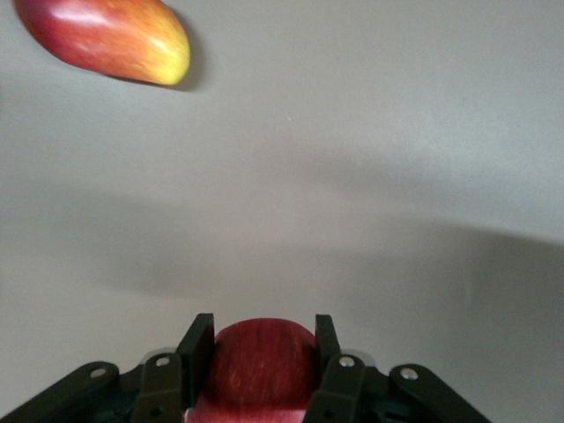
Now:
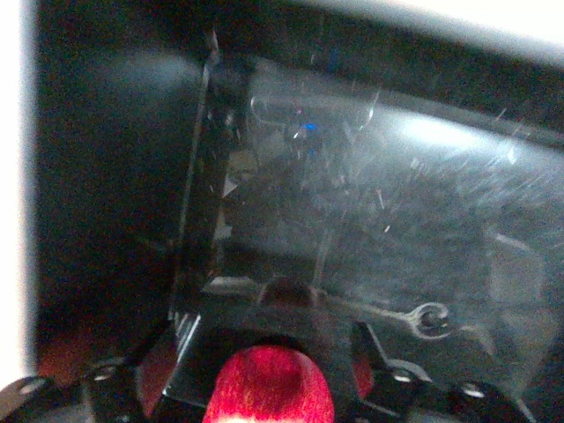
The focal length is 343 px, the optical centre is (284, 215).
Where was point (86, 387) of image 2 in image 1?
on the gripper
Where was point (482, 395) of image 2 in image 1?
on the gripper
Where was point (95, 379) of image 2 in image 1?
on the gripper
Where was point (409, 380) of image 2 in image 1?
on the gripper
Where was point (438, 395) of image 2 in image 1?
on the gripper
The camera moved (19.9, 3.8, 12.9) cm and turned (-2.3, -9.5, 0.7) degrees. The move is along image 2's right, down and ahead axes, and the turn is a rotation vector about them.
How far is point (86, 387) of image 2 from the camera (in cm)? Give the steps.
In image 1: it moves with the camera, so can't triangulate
Estimated depth ≈ 10.4 cm
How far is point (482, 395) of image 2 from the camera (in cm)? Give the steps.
In image 1: it moves with the camera, so can't triangulate
Estimated depth ≈ 9.6 cm
